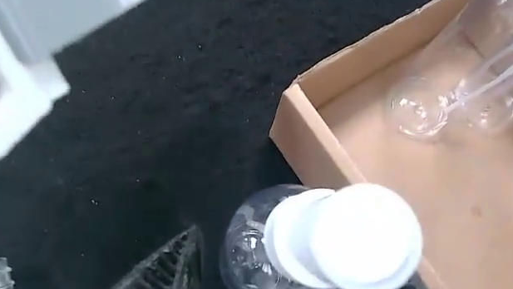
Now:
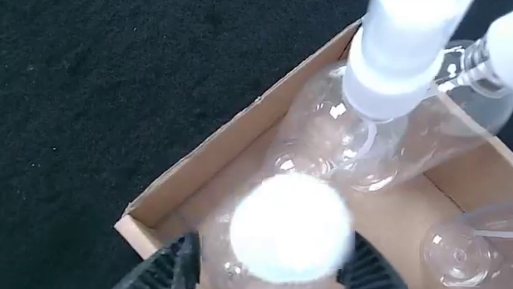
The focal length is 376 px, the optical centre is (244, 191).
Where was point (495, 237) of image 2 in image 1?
out of view
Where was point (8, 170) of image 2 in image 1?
[157, 58]
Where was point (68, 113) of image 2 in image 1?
[215, 19]
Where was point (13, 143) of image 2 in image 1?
[164, 36]
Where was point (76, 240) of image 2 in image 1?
[210, 128]
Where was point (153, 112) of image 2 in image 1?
[290, 30]
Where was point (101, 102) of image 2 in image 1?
[245, 14]
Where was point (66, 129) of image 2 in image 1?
[211, 32]
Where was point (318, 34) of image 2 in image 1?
out of view
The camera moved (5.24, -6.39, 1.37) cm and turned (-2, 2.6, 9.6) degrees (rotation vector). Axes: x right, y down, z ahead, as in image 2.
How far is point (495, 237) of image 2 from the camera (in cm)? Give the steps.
In image 1: out of view, so can't triangulate
Depth ≈ 21.1 cm
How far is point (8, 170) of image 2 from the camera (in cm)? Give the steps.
In image 1: (157, 58)
Lens distortion: small
Without the rotation = (157, 58) rotated by (2, -2.6, -9.6) degrees = (115, 60)
Parallax in y = 60 − 170 = -110 px
Pixels from centre = 60 − 191 = -131 px
Depth = (focal length × move down − pixels from centre × move ahead) ÷ parallax = (376 × (-6.39) − (-131) × 1.37) ÷ (-110) = (-2402.64 − (-179.47)) ÷ (-110) = -2223.17 ÷ (-110) = 20.2 cm
